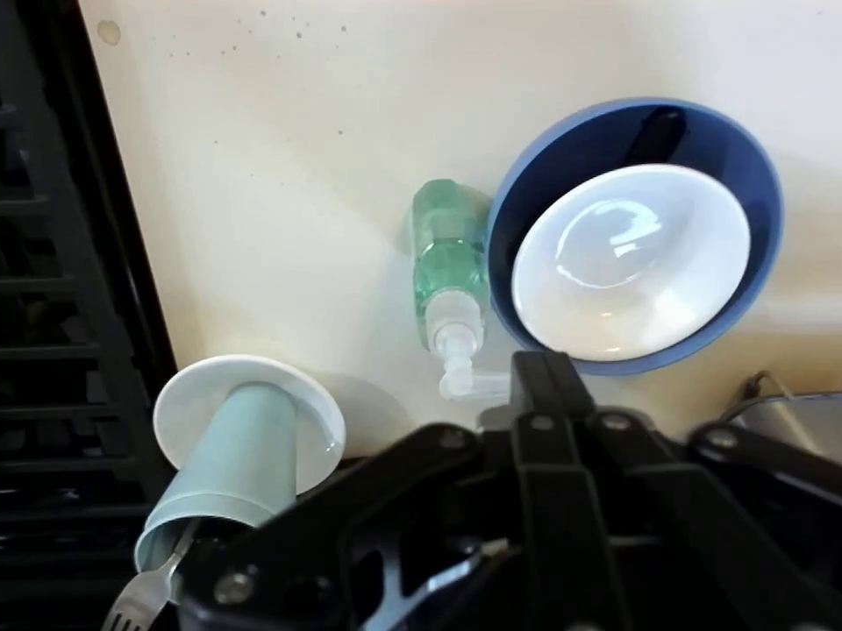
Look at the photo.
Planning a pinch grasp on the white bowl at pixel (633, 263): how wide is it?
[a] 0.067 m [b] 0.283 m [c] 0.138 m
c
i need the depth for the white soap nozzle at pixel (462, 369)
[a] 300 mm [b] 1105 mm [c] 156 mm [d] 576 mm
a
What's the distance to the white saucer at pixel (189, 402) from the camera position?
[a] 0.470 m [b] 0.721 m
a
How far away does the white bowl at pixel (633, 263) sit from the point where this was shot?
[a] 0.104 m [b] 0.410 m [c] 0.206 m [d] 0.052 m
b
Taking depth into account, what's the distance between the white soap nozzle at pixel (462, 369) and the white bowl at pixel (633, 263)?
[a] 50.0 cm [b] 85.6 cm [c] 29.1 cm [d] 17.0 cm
d
